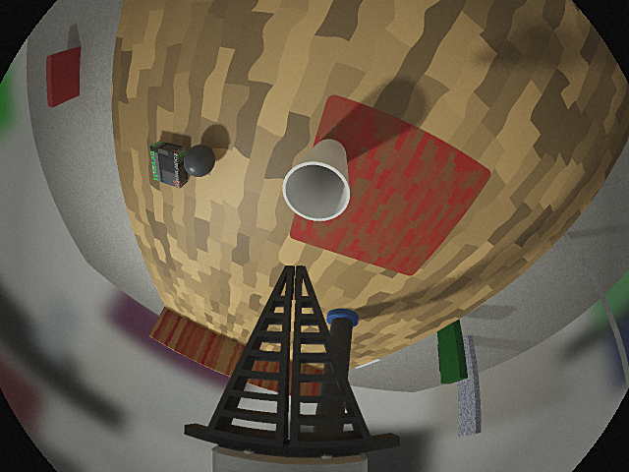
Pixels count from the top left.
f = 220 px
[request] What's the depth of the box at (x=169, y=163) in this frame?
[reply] Looks like 31.2cm.
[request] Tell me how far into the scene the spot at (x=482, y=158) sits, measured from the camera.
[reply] The spot at (x=482, y=158) sits about 23.9cm away.
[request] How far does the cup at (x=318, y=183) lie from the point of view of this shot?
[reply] The depth is 27.5cm.
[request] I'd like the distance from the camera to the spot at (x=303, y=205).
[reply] About 23.9cm.
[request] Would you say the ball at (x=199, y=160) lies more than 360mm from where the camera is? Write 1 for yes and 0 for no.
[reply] 0
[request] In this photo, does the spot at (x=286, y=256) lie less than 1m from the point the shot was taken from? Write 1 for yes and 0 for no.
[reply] 1
